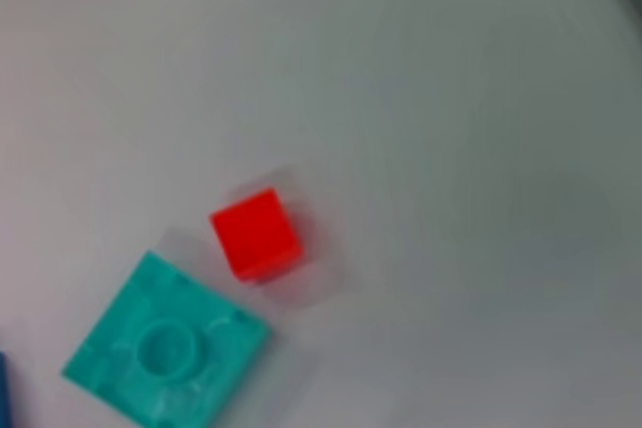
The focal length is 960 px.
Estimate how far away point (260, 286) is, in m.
0.221
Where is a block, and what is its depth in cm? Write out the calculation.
Location: (168, 354)
Edges: (106, 310), (230, 392)
Size in pixels = sqrt((230 - 106)^2 + (392 - 310)^2) = 149 px
True size ≈ 3.3 cm
Depth = focal length * true size / size in pixels = 960 * 3.3 / 149 = 21.3 cm
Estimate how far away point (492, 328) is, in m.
0.217
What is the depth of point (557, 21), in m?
0.240
